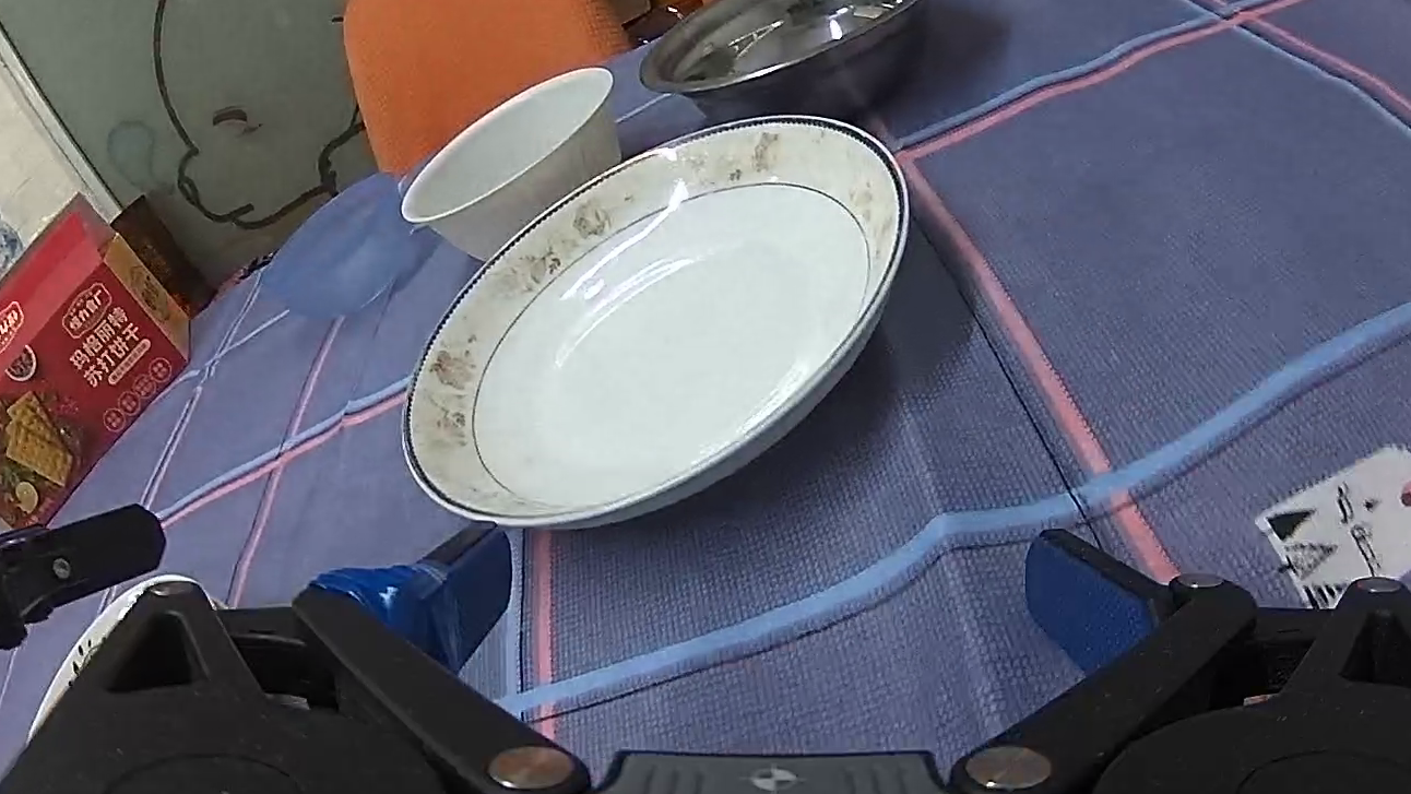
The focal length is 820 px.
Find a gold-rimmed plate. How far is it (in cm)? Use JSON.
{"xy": [660, 331], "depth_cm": 27.3}
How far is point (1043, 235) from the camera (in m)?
0.23
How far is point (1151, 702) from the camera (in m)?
0.06
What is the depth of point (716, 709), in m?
0.16
